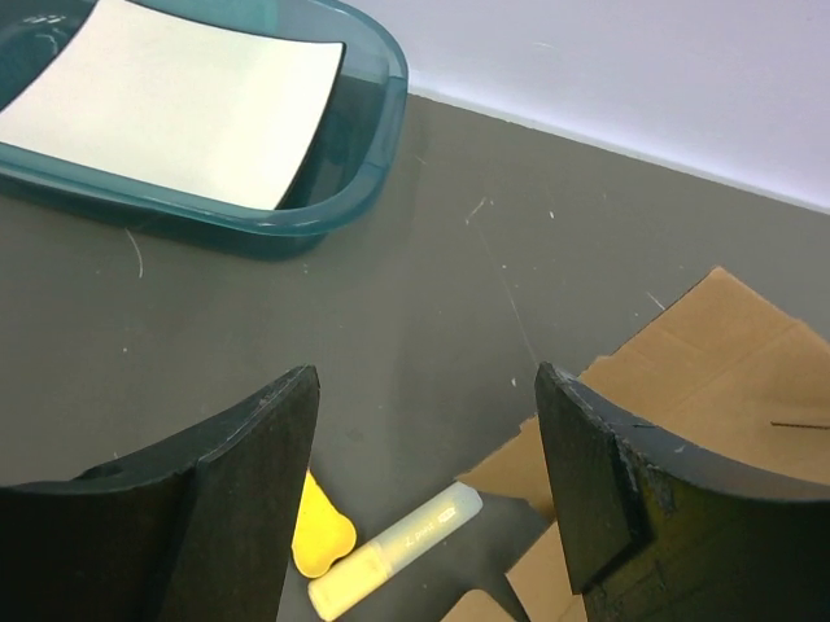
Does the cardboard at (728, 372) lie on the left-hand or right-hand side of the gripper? right
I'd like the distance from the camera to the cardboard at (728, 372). 8.9 inches
